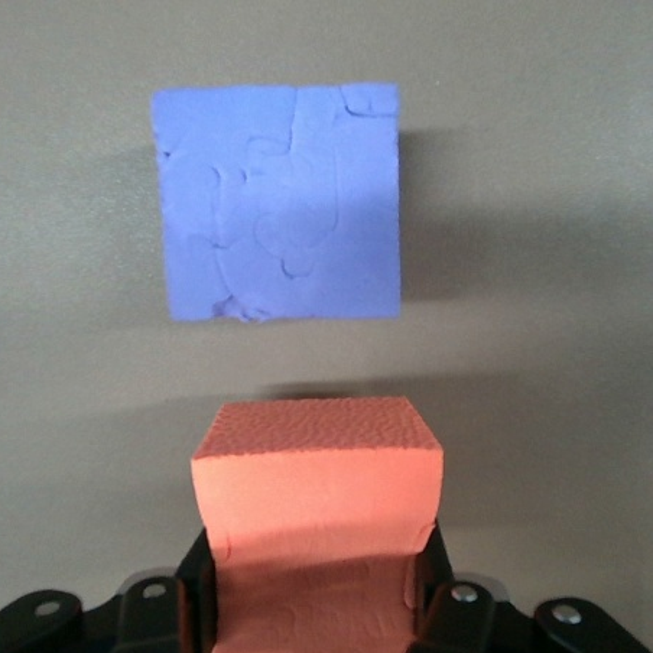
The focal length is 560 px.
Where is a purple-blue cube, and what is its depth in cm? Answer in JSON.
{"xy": [279, 204], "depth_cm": 14.3}
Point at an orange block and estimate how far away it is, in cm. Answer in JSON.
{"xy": [318, 477], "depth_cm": 12.9}
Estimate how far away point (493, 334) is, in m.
0.211
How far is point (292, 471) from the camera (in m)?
0.128
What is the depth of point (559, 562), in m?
0.232
